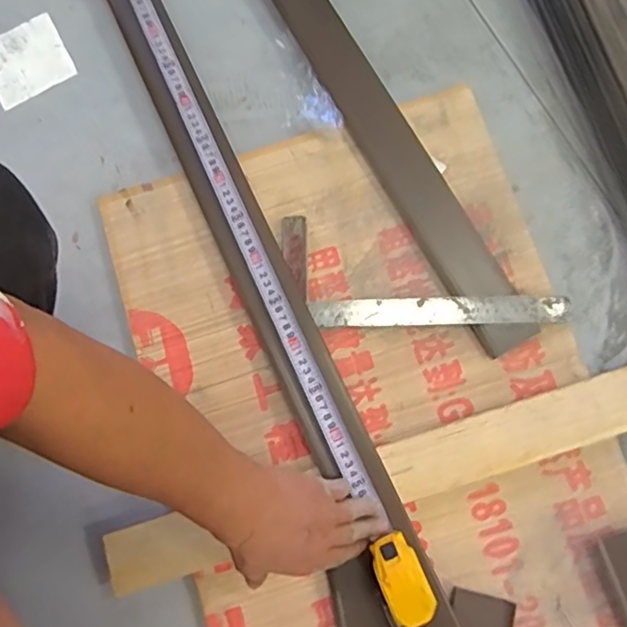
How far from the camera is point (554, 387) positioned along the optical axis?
1.977 feet

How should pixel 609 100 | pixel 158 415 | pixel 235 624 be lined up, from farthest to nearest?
pixel 609 100 > pixel 235 624 > pixel 158 415

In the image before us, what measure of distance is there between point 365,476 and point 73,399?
36.6 cm

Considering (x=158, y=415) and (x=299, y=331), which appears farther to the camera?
(x=299, y=331)

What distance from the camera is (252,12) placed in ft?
2.219

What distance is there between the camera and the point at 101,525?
595mm

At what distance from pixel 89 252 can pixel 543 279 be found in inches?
19.65

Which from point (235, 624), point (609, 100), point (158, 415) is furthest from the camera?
point (609, 100)

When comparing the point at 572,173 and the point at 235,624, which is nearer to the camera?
the point at 235,624

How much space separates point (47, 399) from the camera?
0.848ft

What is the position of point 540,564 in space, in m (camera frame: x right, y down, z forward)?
(0.217, 0.240, 0.576)

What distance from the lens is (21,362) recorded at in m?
0.238

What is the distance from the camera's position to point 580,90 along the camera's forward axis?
0.640 meters

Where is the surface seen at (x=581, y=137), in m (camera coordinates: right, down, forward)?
(0.296, -0.197, 0.642)

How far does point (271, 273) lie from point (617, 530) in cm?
42.0

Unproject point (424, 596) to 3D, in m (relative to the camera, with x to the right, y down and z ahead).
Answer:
(0.093, 0.240, 0.505)

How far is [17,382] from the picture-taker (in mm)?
237

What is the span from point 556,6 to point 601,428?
46.5 cm

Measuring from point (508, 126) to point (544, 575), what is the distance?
1.552 feet

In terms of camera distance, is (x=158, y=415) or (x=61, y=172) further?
(x=61, y=172)

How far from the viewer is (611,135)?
63.2 centimetres

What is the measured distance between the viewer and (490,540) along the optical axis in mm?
585

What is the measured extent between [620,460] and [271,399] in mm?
354
